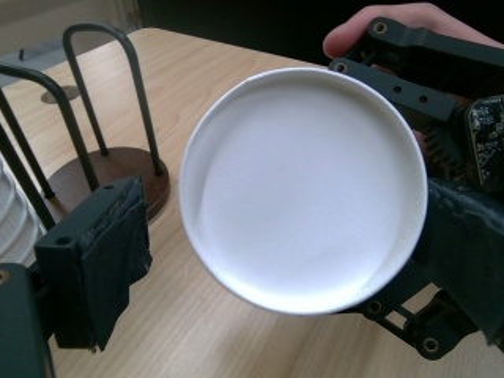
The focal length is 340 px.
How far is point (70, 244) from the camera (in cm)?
6.6
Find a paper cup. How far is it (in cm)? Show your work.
Position in the image: (303, 181)
Edges: (303, 68), (303, 314)
Size in pixels = 314 - 68 = 246 px
Actual size: about 6.8 cm
Depth = focal length * actual size / size in pixels = 340 * 6.8 / 246 = 9.4 cm
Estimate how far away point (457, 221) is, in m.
0.077
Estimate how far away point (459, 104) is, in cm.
13.4
